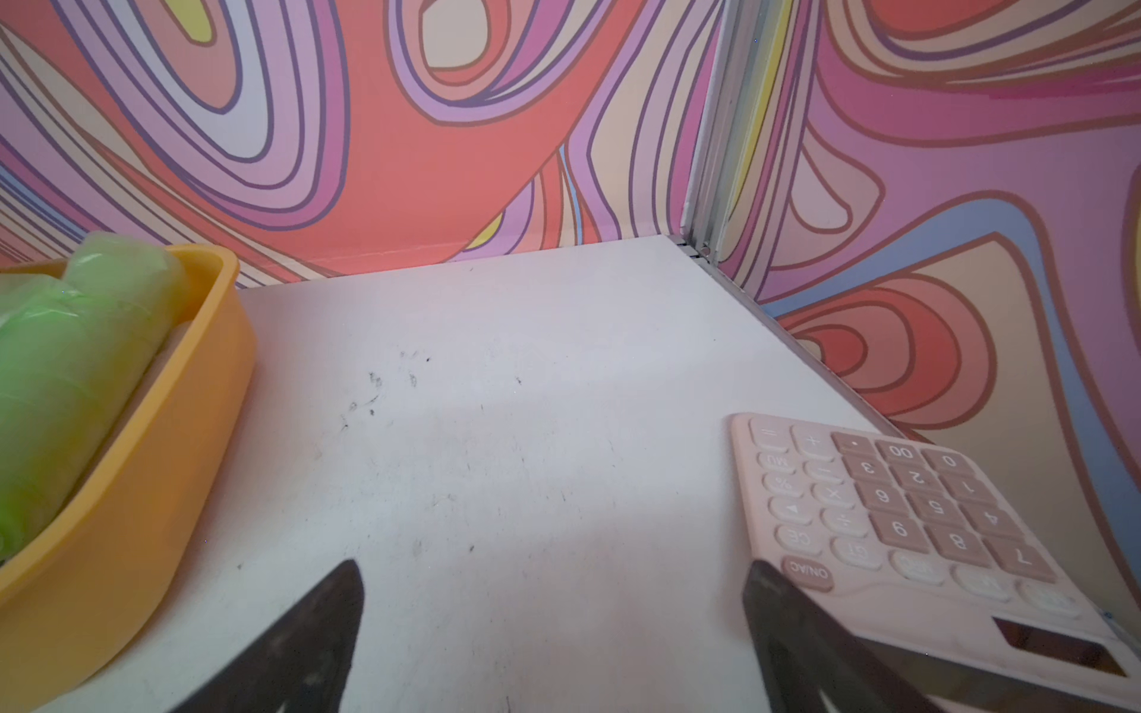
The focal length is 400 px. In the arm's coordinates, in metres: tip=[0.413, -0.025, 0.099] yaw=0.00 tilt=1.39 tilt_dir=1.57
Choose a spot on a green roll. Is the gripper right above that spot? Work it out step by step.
Green roll: pixel (85, 328)
Spot straight below the gripper: (550, 704)
Error right in the image: about -0.207 m
Error up in the image: about 0.100 m
Image right, in the arm's axes = (cos(yaw), sin(yaw)) = (cos(0.00), sin(0.00)) = (1.000, 0.000)
Image up, in the arm's axes = (-sin(yaw), cos(yaw)) = (0.000, 1.000)
Move = error right * image right + error up * image up = -0.207 * (1.000, 0.000) + 0.100 * (0.000, 1.000) = (-0.207, 0.100) m
Target = tip + move = (0.413, -0.025) + (-0.207, 0.100) = (0.206, 0.075) m
Length of the move = sqrt((-0.207)^2 + 0.100^2) = 0.230 m
Lined up (within 0.02 m)? 0.230 >= 0.02, so no
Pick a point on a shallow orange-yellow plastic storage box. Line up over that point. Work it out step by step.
Shallow orange-yellow plastic storage box: pixel (85, 583)
Spot straight below the gripper: (550, 704)
Error right in the image: about -0.154 m
Error up in the image: about 0.016 m
Image right, in the arm's axes = (cos(yaw), sin(yaw)) = (cos(0.00), sin(0.00)) = (1.000, 0.000)
Image up, in the arm's axes = (-sin(yaw), cos(yaw)) = (0.000, 1.000)
Move = error right * image right + error up * image up = -0.154 * (1.000, 0.000) + 0.016 * (0.000, 1.000) = (-0.154, 0.016) m
Target = tip + move = (0.413, -0.025) + (-0.154, 0.016) = (0.259, -0.009) m
Length of the move = sqrt((-0.154)^2 + 0.016^2) = 0.155 m
Lined up already (within 0.02 m)? 0.155 >= 0.02, so no
